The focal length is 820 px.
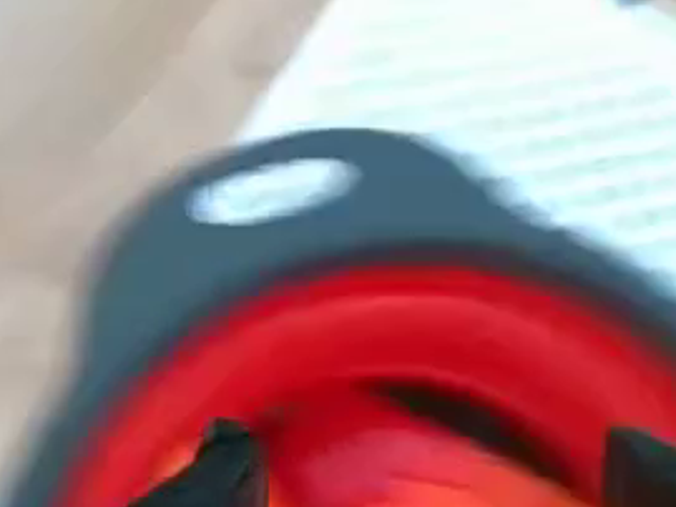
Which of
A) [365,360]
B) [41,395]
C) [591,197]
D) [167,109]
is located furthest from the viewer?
[167,109]

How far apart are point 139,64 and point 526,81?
0.22 m

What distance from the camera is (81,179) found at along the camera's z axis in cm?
41.3

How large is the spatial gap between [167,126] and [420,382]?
0.26m

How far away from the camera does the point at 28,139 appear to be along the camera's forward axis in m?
0.41

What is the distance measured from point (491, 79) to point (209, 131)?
176mm

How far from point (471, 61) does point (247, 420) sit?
16.6 cm

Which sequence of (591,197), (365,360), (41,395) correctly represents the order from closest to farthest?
(365,360), (591,197), (41,395)

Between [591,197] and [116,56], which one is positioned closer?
[591,197]

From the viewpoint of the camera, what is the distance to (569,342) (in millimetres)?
208

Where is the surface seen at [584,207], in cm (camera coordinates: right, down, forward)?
(8.9, -1.6, 29.2)

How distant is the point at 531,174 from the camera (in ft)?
0.96

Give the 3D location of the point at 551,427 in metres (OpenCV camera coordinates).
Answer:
(0.059, 0.048, 0.221)

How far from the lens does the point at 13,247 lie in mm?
397

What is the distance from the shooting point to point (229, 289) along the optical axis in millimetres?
181

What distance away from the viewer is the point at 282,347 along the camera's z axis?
0.674ft

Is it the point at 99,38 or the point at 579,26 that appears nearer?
the point at 579,26

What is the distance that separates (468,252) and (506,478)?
2.34 inches

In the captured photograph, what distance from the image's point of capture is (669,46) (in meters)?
0.32

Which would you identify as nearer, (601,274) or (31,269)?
(601,274)

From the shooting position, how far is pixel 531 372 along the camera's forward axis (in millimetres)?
216

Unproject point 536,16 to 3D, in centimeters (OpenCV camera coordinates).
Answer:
(7.6, -9.0, 31.5)

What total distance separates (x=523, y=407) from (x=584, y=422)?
17mm
